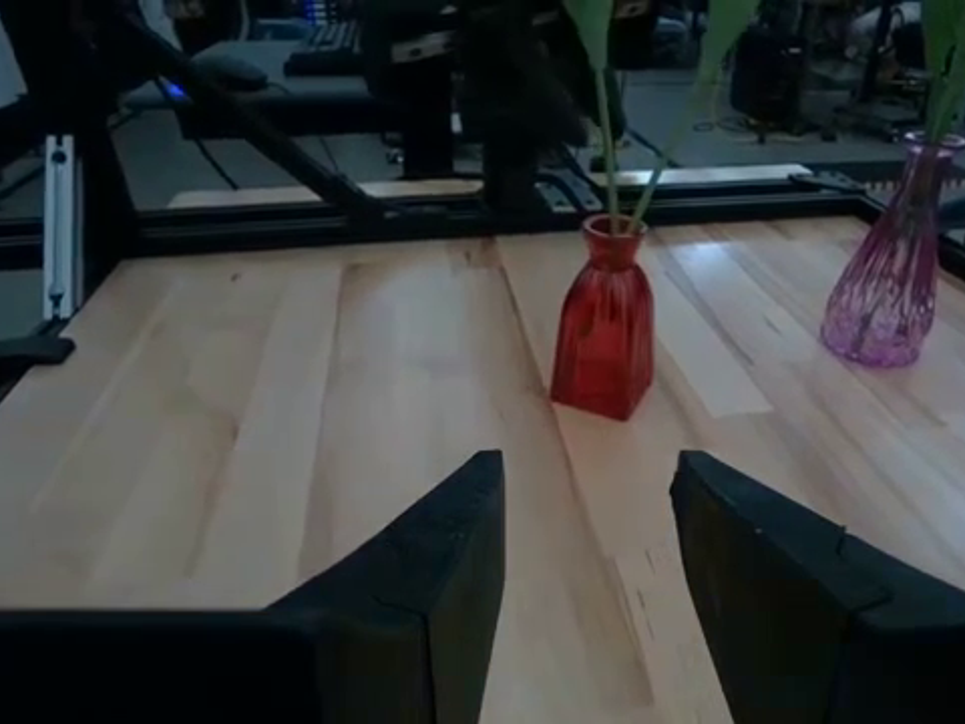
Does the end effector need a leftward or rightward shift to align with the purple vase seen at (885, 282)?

right

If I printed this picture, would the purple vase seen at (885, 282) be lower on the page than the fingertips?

no

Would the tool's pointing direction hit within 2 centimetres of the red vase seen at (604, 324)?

no

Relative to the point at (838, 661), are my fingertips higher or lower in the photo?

higher

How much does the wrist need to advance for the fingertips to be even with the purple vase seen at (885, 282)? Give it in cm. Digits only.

31.8

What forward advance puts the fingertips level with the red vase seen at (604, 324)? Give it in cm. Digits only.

26.1

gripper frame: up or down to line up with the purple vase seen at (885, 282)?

down

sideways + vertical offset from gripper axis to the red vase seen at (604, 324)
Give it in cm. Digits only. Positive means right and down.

[2.8, 5.3]

